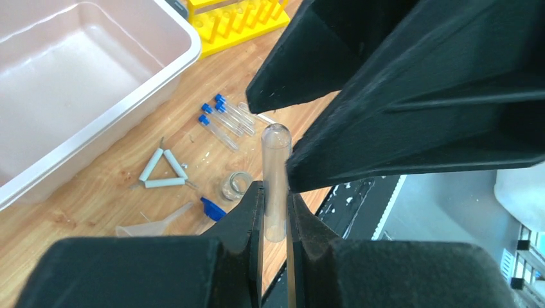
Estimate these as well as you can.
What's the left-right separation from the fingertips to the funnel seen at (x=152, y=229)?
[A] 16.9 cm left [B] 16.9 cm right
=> [A] 16.9 cm left
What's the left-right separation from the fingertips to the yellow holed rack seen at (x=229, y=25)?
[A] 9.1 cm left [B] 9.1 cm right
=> [A] 9.1 cm left
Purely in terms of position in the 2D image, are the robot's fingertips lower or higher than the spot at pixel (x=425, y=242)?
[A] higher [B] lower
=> [A] higher
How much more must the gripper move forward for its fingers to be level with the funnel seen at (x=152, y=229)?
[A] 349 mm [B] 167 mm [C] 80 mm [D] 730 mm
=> [C] 80 mm
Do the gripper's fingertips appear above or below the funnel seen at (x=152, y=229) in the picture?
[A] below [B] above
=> [B] above
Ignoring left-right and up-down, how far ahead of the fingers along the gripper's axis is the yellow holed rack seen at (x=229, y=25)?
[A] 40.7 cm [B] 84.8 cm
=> [A] 40.7 cm
